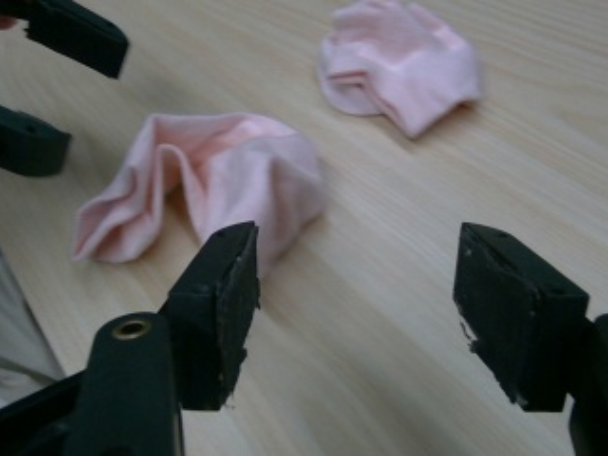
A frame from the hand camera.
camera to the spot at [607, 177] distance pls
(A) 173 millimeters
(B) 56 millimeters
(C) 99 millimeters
(A)
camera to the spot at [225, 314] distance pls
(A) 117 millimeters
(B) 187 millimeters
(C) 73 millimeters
(C)
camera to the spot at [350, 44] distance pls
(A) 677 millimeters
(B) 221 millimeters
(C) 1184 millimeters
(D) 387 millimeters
(B)
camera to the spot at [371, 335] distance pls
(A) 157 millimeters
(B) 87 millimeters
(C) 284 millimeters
(A)
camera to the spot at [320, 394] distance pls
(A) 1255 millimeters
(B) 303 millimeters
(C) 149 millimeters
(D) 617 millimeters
(C)
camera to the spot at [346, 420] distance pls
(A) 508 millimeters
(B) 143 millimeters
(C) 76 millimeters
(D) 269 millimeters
(B)
